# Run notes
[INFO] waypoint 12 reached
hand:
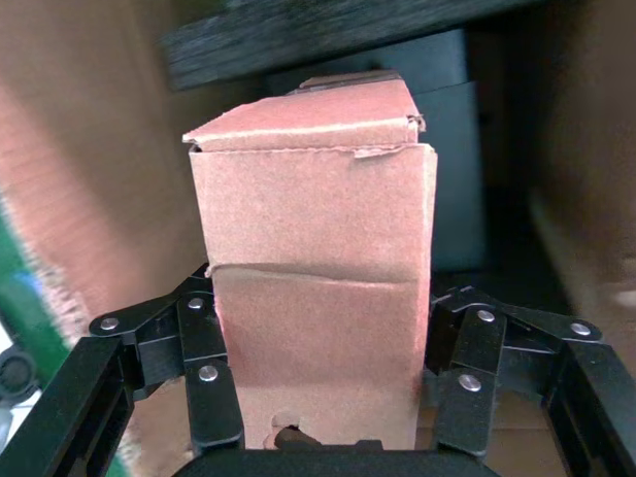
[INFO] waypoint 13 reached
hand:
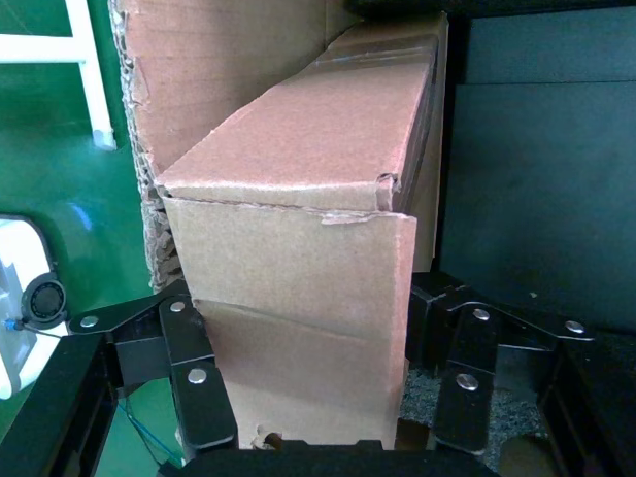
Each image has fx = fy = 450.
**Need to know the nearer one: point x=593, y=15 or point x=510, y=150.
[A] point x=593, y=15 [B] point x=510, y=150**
[A] point x=593, y=15

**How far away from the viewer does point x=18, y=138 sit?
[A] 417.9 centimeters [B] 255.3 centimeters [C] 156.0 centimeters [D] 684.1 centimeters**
[C] 156.0 centimeters

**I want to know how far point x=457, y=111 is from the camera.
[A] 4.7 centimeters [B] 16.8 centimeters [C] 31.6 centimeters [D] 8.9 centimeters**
[C] 31.6 centimeters

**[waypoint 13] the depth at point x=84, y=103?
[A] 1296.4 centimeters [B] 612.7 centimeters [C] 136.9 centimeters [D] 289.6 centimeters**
[C] 136.9 centimeters

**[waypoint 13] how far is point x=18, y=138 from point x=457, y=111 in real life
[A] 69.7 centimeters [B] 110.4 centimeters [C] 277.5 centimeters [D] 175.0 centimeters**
[D] 175.0 centimeters

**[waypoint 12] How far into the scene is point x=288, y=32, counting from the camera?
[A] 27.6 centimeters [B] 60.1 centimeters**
[A] 27.6 centimeters

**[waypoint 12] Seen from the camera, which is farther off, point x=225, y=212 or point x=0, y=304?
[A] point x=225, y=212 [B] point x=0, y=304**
[B] point x=0, y=304

